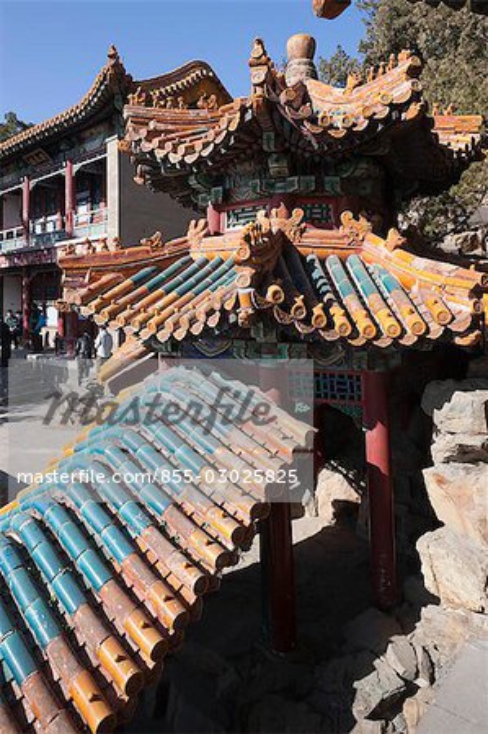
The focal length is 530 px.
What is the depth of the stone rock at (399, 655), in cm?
412.3
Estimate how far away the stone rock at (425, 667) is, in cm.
403.9
